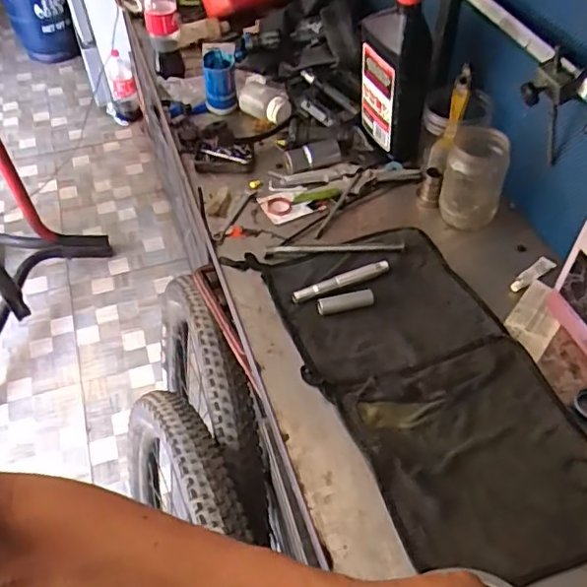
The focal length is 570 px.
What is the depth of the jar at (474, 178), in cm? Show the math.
Opposite edges: (488, 127), (461, 230)
Actual size ≈ 14.2 cm
Size in pixels = sqrt((488 - 461)^2 + (230 - 127)^2) = 106 px
Distance = focal length * actual size / size in pixels = 570 * 14.2 / 106 = 76.4 cm
